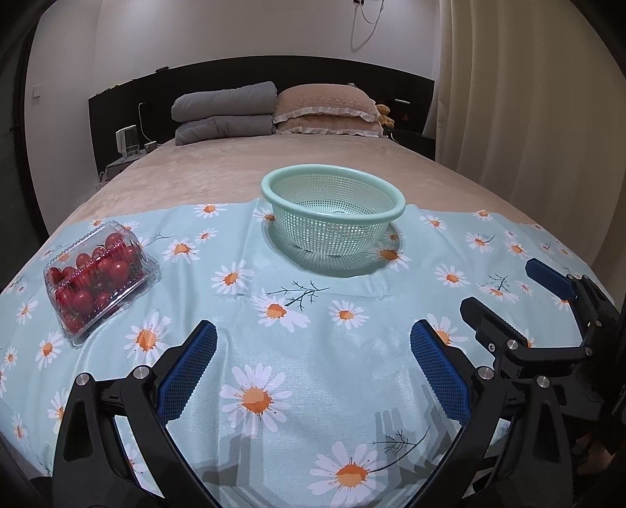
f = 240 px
What is the distance between the camera and pixel column 250, row 189?
Options: 756 mm | 326 mm | 214 mm | 497 mm
497 mm

what's the real distance pixel column 250, row 189 to pixel column 230, row 258
Options: 244 mm | 118 mm | 57 mm
244 mm

Is pixel column 230, row 258 nearer to the point the photo was taken from than pixel column 287, row 138?
Options: No | Yes
Yes

Determine whether pixel column 204, row 136 is located at a distance greater than 500 mm from the camera.
Options: Yes | No
Yes

How far does pixel column 437, row 99 lie from the point of view of this shot?
Options: 1490 mm | 2201 mm | 3251 mm
1490 mm

How far off is pixel column 437, row 99 from pixel column 204, row 136?
Options: 1209 mm | 1791 mm | 816 mm | 550 mm
1791 mm

